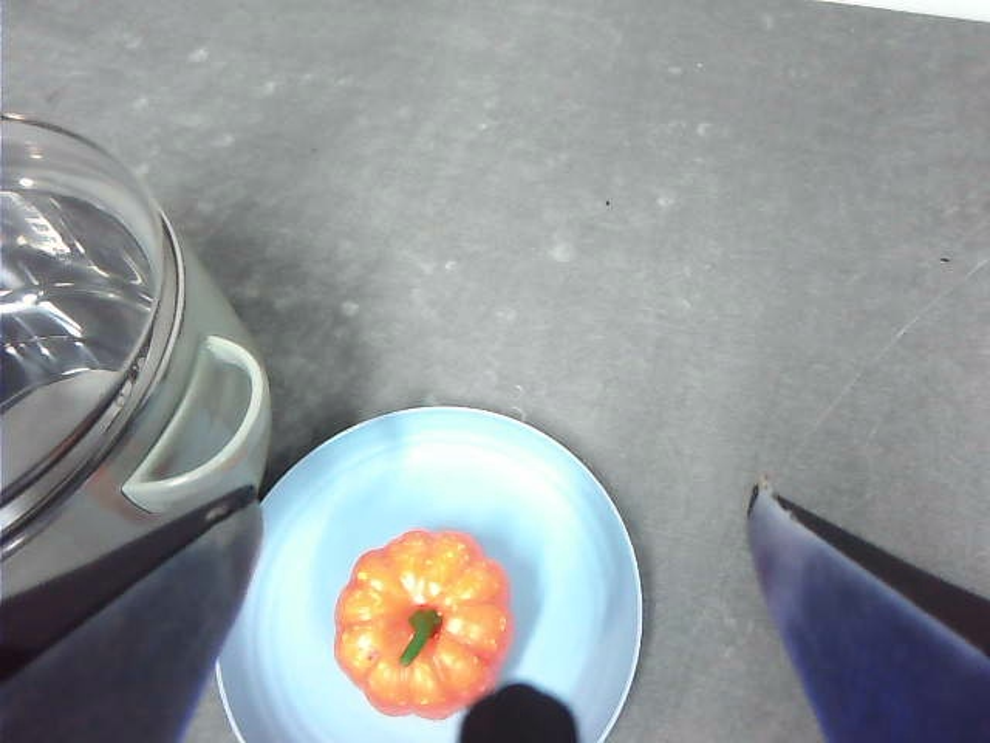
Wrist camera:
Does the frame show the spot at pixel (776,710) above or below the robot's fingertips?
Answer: below
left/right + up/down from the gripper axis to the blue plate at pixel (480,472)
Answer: 1.4 centimeters to the left and 12.0 centimeters down
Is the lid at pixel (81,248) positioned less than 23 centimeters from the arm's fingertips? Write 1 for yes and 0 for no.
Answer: 0
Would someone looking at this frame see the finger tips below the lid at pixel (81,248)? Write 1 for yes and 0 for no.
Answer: 1
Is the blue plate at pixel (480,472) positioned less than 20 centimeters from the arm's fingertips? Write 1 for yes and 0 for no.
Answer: 0
